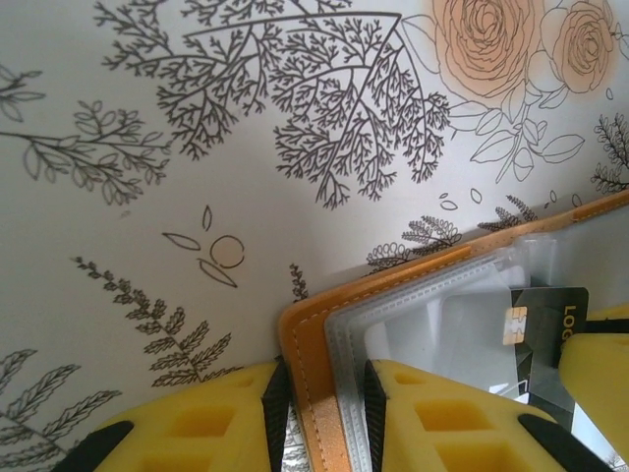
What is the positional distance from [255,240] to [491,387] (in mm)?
83

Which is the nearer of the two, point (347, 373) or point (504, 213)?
point (347, 373)

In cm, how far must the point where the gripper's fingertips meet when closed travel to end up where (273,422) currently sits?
1.8

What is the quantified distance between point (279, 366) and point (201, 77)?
0.06 meters

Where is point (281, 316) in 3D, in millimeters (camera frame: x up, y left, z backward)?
(-19, 8, -89)

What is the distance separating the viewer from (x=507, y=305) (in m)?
0.11

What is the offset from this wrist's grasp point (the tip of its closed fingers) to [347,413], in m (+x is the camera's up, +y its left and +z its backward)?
(-0.011, -0.006, -0.004)

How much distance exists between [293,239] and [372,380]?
36 mm

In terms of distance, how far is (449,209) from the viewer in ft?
0.35

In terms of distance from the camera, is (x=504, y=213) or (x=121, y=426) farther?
(x=504, y=213)

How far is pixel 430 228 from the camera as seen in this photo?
10.5 centimetres

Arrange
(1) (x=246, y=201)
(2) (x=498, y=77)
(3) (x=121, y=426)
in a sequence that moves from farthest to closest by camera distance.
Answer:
(2) (x=498, y=77) → (1) (x=246, y=201) → (3) (x=121, y=426)

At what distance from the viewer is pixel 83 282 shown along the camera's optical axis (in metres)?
0.07

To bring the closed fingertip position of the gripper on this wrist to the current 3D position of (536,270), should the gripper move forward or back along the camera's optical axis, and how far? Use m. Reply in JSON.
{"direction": "forward", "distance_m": 0.023}

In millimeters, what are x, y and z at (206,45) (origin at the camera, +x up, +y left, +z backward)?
(37, 22, -74)

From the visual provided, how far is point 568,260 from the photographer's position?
4.88 inches

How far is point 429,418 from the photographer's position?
70 millimetres

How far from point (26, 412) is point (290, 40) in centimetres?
9.0

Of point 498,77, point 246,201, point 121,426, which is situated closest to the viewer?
point 121,426

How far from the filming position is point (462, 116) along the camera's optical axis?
0.337 feet

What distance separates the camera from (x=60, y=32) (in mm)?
64

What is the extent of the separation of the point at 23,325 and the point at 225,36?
0.07 metres

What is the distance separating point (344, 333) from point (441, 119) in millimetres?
61

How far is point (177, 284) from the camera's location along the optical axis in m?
0.08

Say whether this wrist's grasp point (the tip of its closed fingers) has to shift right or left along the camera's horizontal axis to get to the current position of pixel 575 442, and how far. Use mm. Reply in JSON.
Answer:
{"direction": "right", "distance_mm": 36}

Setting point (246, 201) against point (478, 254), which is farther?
point (478, 254)

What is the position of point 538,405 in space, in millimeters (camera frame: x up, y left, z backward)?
(-53, -69, -119)
